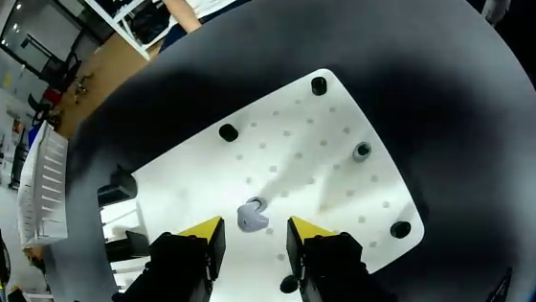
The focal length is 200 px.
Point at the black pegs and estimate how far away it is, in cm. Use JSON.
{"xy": [400, 230], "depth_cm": 10.0}
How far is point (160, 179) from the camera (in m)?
0.17
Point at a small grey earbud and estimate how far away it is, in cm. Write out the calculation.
Position in the image: (252, 216)
Edges: (237, 215), (262, 215)
Apparent size = 262 - 237 = 25 px
Real size: about 1.4 cm
Distance = focal length * real size / apparent size = 200 * 1.4 / 25 = 11.2 cm
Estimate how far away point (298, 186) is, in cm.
13.6
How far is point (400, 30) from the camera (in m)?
0.16
